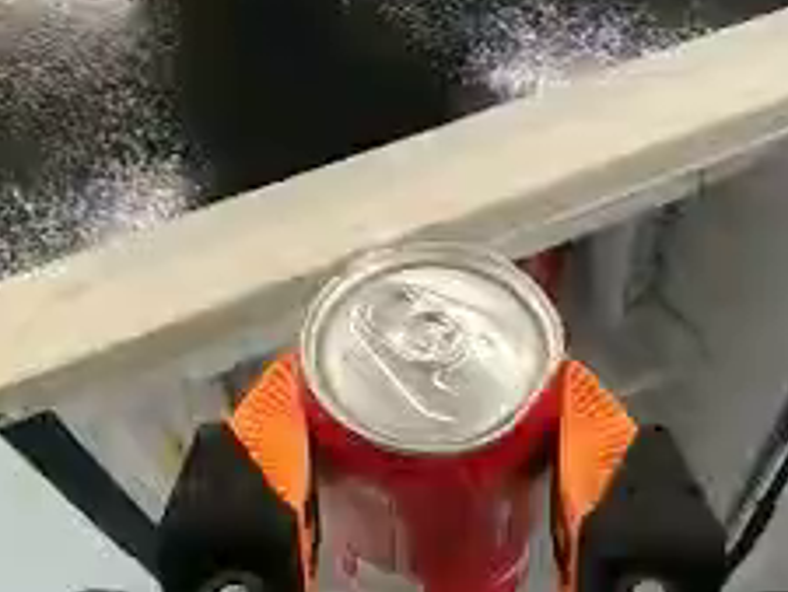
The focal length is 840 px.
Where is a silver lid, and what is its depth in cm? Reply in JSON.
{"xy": [429, 345], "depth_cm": 17.0}
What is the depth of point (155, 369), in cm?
31.1
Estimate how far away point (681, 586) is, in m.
0.134
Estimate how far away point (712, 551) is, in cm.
12.9
